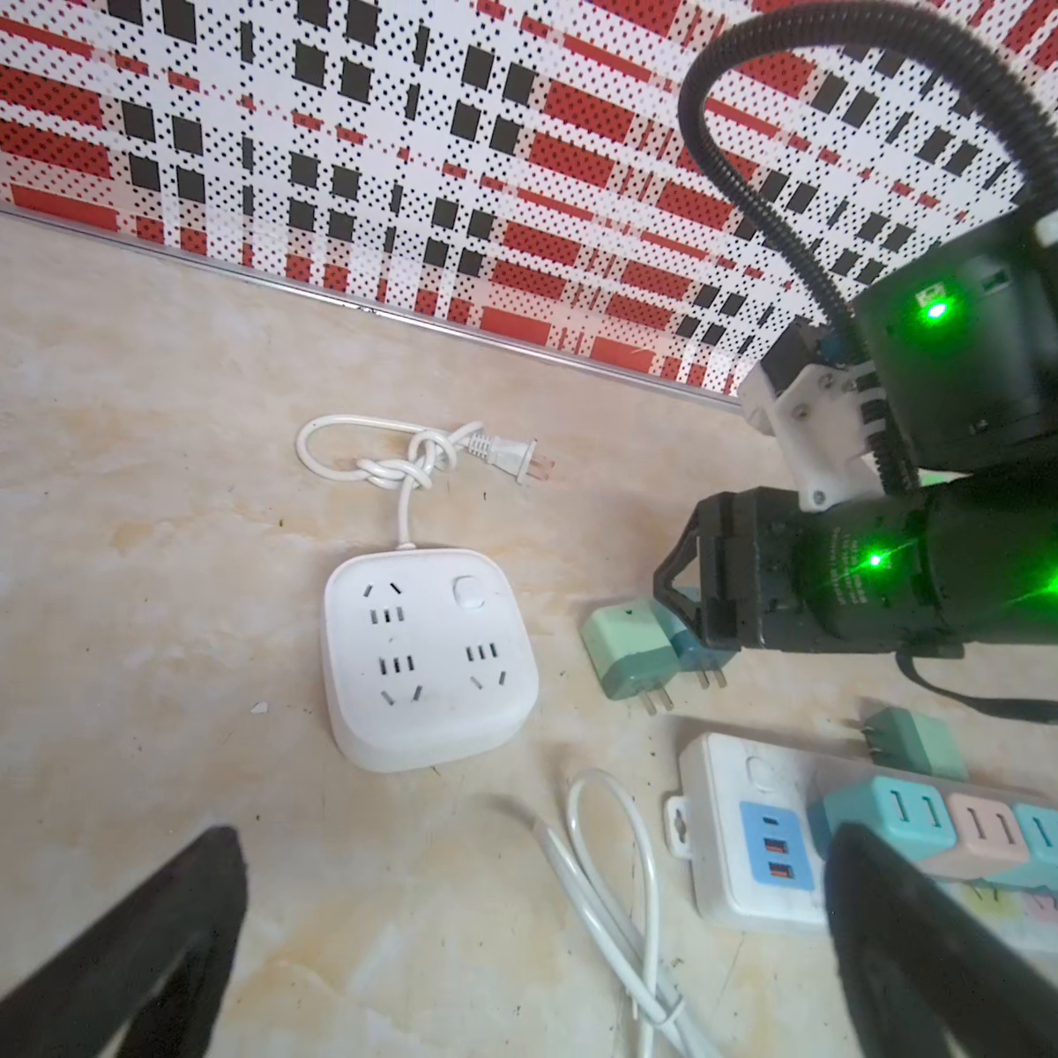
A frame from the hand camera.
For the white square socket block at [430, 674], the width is 10cm.
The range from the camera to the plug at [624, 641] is 33cm.
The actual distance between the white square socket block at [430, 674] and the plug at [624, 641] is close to 11cm.
